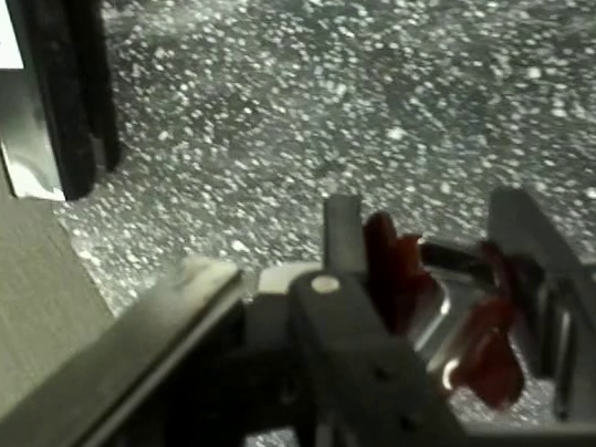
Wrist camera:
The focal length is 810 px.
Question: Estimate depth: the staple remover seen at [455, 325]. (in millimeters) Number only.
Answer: 157

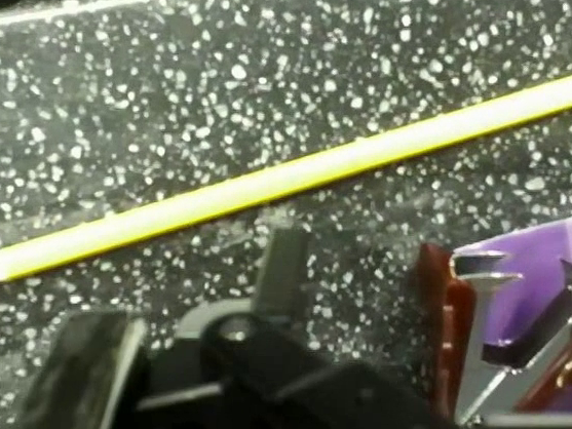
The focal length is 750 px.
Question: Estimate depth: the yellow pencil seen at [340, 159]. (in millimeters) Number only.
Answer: 179

